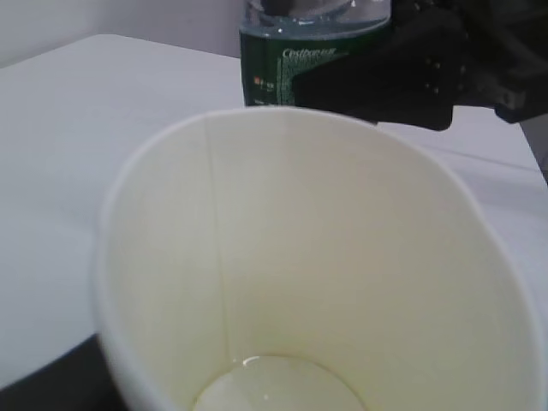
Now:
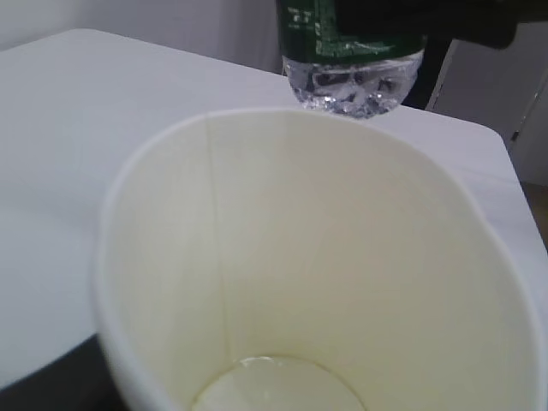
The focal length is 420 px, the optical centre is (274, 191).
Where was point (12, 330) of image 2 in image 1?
[65, 305]
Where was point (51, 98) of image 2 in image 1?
[80, 98]
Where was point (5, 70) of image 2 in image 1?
[35, 74]
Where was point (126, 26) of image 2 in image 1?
[143, 29]
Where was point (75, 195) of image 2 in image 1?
[111, 185]
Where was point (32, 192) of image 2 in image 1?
[71, 183]
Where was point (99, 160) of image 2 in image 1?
[130, 153]
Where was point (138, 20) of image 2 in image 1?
[154, 23]
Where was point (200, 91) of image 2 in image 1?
[220, 87]
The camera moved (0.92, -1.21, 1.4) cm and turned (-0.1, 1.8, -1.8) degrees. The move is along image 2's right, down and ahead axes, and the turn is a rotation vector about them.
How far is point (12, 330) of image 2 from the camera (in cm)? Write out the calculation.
Same point in image 1: (65, 305)
Lens distortion: small
Corrected for the turn = (65, 305) rotated by (0.1, -1.8, 1.8) degrees = (45, 299)
Shift in x = 45 - 12 = 33 px
Pixels from centre = 45 - 274 = -229 px
Depth = (focal length × move right - pixels from centre × move ahead) / shift = (420 × 0.92 - (-229) × 1.4) / 33 = (386.4 - (-320.6)) / 33 = 707 / 33 = 21.4 cm
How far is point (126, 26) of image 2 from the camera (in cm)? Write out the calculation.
Same point in image 1: (143, 29)
Lens distortion: small
Corrected for the turn = (143, 29) rotated by (0.1, -1.8, 1.8) degrees = (134, 22)
Shift in x = 134 - 126 = 8 px, too small to triangulate
Depth ≈ 74.2 cm
